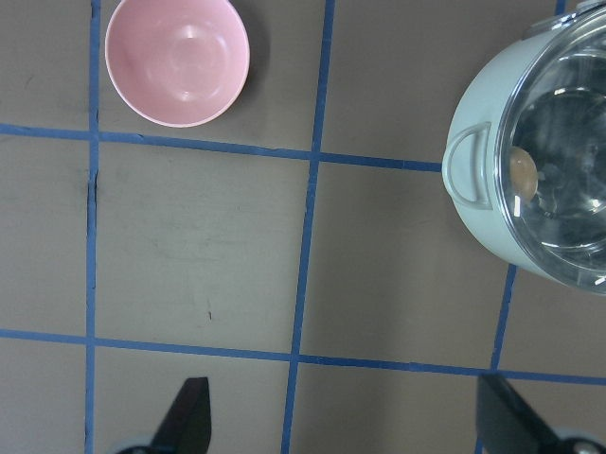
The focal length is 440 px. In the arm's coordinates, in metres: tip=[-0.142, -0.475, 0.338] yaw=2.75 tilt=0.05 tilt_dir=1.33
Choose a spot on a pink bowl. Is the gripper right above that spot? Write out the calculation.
Pink bowl: at (177, 54)
Spot straight below the gripper: (314, 231)
Gap right in the image ≈ -0.140 m
Gap up in the image ≈ 0.190 m
Image right, in the arm's axes = (cos(yaw), sin(yaw)) = (cos(2.75), sin(2.75)) = (-0.924, 0.382)
Image up, in the arm's axes = (-sin(yaw), cos(yaw)) = (-0.382, -0.924)
Move = gap right × image right + gap up × image up = -0.140 × (-0.924, 0.382) + 0.190 × (-0.382, -0.924) = (0.057, -0.229) m
New position = tip + move = (-0.142, -0.475) + (0.057, -0.229) = (-0.085, -0.704) m
Distance to move = √(0.057² + (-0.229)²) = 0.236 m
Lined up (within 0.02 m)? 0.236 ≥ 0.02, so no
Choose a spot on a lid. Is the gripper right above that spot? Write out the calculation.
Lid: at (550, 167)
Spot straight below the gripper: (314, 231)
Gap right in the image ≈ 0.241 m
Gap up in the image ≈ 0.070 m
Image right, in the arm's axes = (cos(yaw), sin(yaw)) = (cos(2.75), sin(2.75)) = (-0.924, 0.382)
Image up, in the arm's axes = (-sin(yaw), cos(yaw)) = (-0.382, -0.924)
Move = gap right × image right + gap up × image up = 0.241 × (-0.924, 0.382) + 0.070 × (-0.382, -0.924) = (-0.249, 0.027) m
New position = tip + move = (-0.142, -0.475) + (-0.249, 0.027) = (-0.391, -0.448) m
Distance to move = √((-0.249)² + 0.027²) = 0.250 m
Lined up (within 0.02 m)? 0.250 ≥ 0.02, so no
